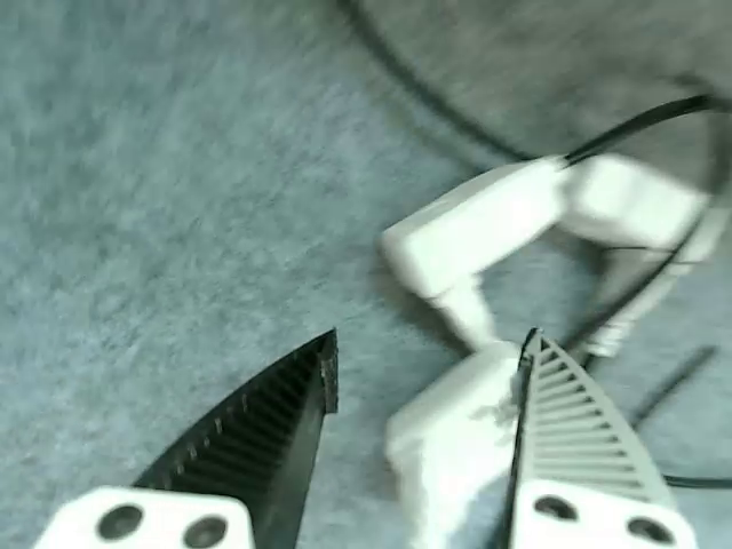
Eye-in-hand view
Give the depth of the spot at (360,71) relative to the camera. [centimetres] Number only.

16.6

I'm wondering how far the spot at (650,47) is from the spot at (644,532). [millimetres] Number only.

176

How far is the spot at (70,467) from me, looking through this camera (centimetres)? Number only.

15.1

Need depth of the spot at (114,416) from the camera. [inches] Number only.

6.0

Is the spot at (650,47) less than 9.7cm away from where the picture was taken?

no

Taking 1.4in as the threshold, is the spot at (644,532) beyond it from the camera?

yes

